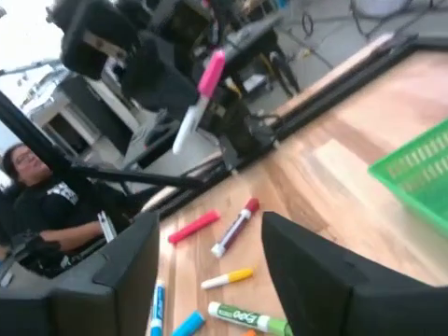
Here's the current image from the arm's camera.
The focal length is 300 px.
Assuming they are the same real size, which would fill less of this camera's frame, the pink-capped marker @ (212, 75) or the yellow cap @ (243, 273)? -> The yellow cap.
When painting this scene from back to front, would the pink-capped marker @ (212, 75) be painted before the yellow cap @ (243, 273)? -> No.
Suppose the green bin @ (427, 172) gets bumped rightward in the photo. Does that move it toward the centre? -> No.
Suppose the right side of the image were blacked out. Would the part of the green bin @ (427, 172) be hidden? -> Yes.
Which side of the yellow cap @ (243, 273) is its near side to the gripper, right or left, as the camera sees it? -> Left.
